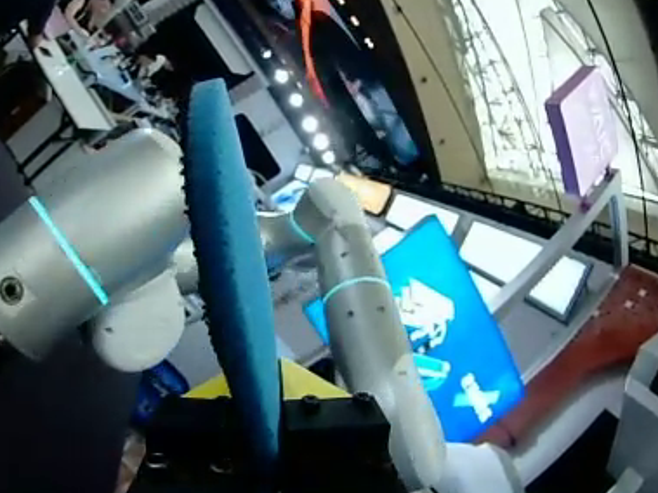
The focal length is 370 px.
How much extra distance from the camera does the point at column 132, row 91 have compared with the point at column 19, row 200?

Roughly 2.72 meters

How far into the scene is the point at column 346, row 65, counting from the camera?

Roughly 6.15 meters

Say the depth of the point at column 565, row 337.

Roughly 2.27 meters

The point at column 73, row 68 or the point at column 304, row 51, farther from camera?

The point at column 304, row 51

What's the camera depth reading for the point at column 68, row 427?

Roughly 0.49 meters

What's the as-the-crow-flies distance from the point at column 73, row 68 to the point at column 304, row 51?

Roughly 5.03 meters

